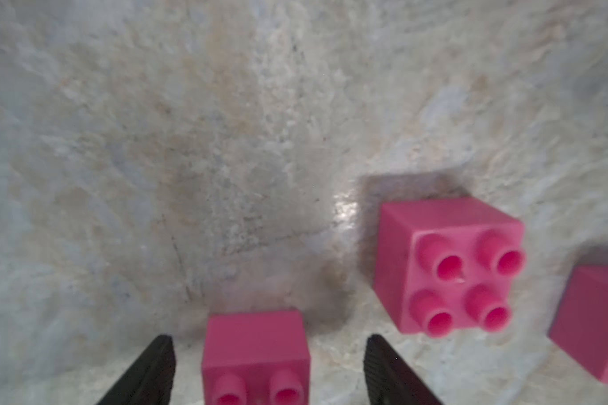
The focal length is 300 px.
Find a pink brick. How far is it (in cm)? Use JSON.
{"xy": [256, 371], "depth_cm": 8.4}
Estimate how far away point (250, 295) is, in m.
0.10
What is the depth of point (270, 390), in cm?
8.4
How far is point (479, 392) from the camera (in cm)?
12.2
